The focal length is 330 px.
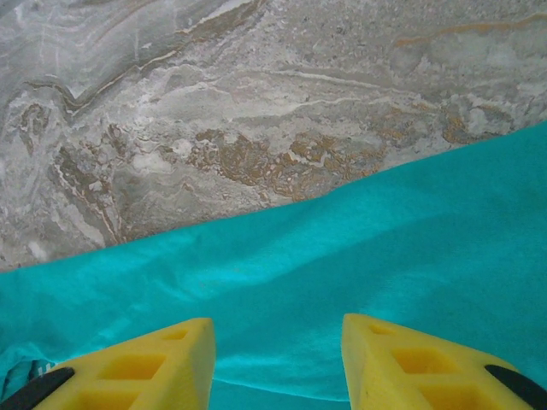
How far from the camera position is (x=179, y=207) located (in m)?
0.219

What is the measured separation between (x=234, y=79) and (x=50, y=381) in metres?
0.180

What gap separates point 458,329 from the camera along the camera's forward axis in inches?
5.46

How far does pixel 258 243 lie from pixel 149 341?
109 millimetres

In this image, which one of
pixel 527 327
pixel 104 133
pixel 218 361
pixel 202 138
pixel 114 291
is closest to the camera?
pixel 527 327

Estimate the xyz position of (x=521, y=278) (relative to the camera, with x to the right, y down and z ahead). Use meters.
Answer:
(0.097, 0.028, 0.129)

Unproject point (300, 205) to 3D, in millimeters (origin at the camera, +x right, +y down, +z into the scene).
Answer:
(13, 0, 175)

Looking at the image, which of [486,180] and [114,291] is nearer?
[486,180]

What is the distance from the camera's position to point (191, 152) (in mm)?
217

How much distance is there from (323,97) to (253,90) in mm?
45

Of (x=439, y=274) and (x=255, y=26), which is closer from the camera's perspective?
(x=439, y=274)

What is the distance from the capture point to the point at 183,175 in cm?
21.9

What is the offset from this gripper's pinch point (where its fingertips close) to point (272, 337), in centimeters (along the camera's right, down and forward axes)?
(-0.2, 3.3, 7.8)

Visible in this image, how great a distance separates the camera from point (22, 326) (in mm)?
288

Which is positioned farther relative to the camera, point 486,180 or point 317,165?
point 317,165

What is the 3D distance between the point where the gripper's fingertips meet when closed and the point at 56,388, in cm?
5.3

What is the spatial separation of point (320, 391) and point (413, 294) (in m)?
0.062

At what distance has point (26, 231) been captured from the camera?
1.008 ft

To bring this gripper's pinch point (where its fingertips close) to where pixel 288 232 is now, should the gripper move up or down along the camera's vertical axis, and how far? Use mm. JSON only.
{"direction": "up", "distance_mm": 21}

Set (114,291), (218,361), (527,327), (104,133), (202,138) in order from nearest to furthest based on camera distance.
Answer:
(527,327), (218,361), (202,138), (114,291), (104,133)

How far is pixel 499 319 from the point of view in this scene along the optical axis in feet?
0.434

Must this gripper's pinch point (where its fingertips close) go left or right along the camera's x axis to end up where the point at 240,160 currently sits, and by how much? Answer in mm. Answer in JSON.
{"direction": "left", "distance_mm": 21}

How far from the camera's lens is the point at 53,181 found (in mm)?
291

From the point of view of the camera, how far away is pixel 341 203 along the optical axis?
0.528 feet

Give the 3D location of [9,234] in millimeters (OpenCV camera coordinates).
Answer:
(-258, 28, 322)

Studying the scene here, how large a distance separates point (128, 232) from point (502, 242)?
22.5 centimetres

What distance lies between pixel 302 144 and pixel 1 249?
333 mm
